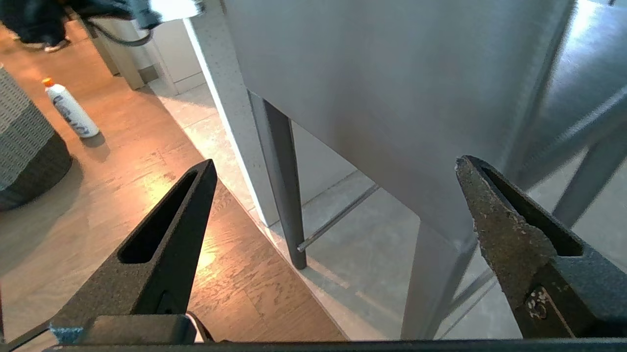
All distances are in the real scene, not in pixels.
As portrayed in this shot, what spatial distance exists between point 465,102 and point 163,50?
1538 millimetres

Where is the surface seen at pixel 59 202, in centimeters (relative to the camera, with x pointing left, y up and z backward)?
(89.0, -8.4, -108.1)

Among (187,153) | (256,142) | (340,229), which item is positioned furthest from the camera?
(187,153)

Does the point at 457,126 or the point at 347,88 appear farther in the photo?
the point at 347,88

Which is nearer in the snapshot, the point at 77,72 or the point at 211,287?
the point at 211,287

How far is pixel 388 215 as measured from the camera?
0.88m

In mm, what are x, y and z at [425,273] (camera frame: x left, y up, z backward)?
(-108, -93, -309)

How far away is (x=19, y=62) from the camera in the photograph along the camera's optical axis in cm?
211.5

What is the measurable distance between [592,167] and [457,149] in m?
0.44

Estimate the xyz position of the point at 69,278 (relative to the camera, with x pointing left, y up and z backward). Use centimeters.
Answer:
(67.4, -27.6, -85.1)

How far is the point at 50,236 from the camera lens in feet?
3.19

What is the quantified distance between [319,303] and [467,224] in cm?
57.4

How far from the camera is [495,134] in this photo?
0.17m

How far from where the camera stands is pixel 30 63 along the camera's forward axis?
208.5cm

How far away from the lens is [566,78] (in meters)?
0.29

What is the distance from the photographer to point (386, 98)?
0.727 ft

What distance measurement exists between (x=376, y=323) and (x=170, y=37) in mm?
1408

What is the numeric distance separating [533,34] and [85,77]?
2.29 metres

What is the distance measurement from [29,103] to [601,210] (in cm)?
182.3

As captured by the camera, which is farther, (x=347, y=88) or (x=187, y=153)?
(x=187, y=153)

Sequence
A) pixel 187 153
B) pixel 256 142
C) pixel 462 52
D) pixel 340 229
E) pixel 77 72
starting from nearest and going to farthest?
pixel 462 52 < pixel 256 142 < pixel 340 229 < pixel 187 153 < pixel 77 72

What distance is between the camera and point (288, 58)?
0.999 feet

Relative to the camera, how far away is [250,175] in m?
0.76
